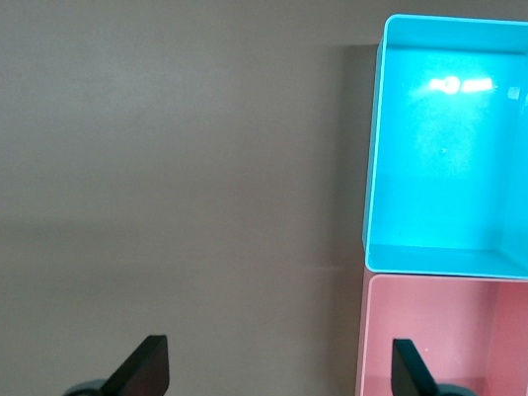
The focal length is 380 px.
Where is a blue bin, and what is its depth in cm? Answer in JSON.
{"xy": [474, 94], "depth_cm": 56.3}
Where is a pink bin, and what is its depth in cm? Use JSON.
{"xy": [474, 328], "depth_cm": 62.2}
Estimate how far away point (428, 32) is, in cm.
48.8
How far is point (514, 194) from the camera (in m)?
0.570
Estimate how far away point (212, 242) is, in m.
0.600
